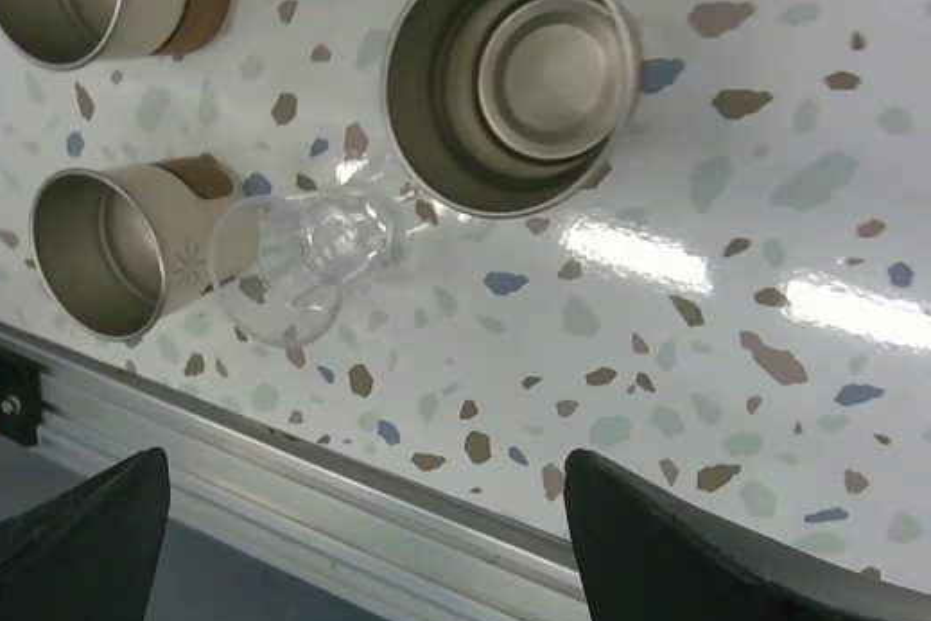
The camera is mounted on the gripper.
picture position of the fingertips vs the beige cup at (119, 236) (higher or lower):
lower
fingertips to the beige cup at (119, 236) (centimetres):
26.1
